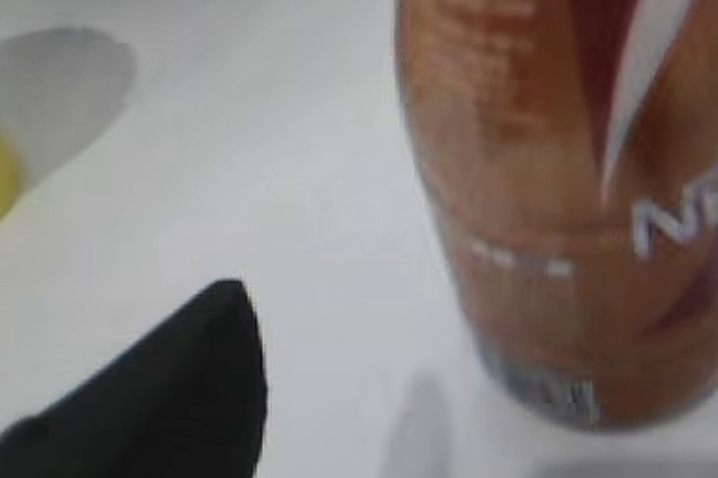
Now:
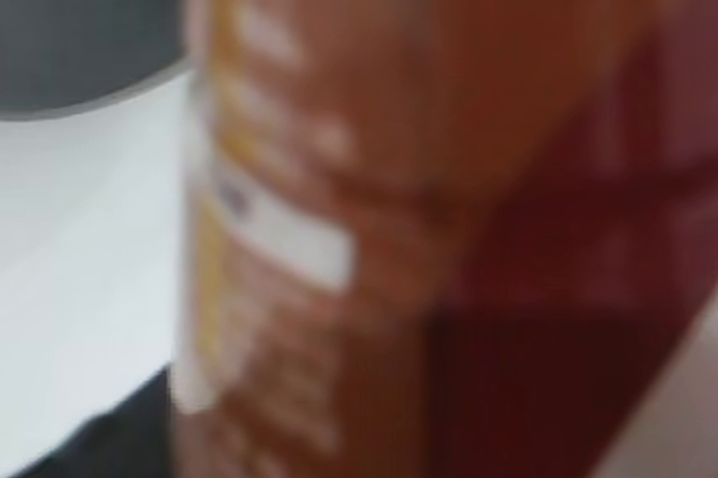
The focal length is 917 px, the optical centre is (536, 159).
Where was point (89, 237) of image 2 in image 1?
[250, 51]
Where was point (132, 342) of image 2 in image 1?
[299, 115]
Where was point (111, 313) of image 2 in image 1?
[279, 99]
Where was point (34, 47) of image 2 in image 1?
out of view
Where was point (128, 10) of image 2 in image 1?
out of view
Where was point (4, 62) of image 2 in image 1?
out of view
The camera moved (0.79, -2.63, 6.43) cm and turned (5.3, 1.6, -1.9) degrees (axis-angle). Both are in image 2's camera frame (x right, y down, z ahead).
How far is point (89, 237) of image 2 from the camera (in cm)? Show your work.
Match in image 1: (250, 51)
Lens distortion: small
Corrected for the turn = (250, 51) rotated by (-5.3, -1.6, 1.9) degrees = (226, 126)
Disparity in x = 226 - 89 = 137 px
Pixels from centre = 226 - 536 = -310 px
Depth = (focal length * move right - pixels from centre * move ahead) / disparity = (917 * 0.79 - (-310) * 6.43) / 137 = (724.43 - (-1993.3)) / 137 = 2717.73 / 137 = 19.8 cm
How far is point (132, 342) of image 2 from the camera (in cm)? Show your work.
Match in image 1: (299, 115)
Lens distortion: small
Corrected for the turn = (299, 115) rotated by (-5.3, -1.6, 1.9) degrees = (272, 192)
Disparity in y = 192 - 342 = -150 px
Pixels from centre = 192 - 159 = 33 px
Depth = (focal length * move down - pixels from centre * move ahead) / disparity = (917 * (-2.63) - 33 * 6.43) / (-150) = (-2411.71 - 212.19) / (-150) = -2623.9 / (-150) = 17.5 cm
